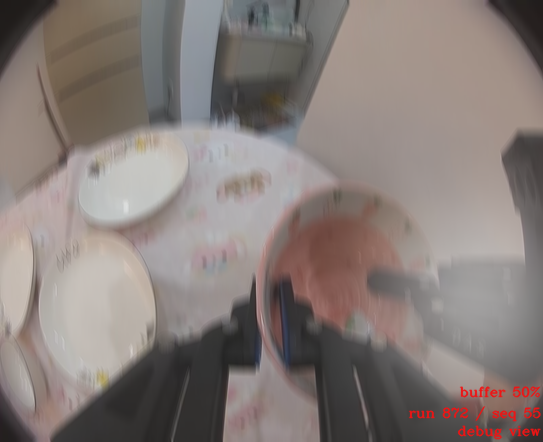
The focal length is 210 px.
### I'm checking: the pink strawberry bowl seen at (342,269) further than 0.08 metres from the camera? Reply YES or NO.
YES

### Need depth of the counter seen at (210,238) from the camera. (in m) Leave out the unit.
0.275

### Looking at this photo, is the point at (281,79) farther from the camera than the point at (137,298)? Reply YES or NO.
YES

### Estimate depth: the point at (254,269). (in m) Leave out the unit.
0.266

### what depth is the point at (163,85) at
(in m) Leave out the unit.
1.223

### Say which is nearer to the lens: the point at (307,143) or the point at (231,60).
point at (307,143)

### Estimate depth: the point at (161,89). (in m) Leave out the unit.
1.252

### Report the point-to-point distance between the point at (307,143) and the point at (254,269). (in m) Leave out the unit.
0.433

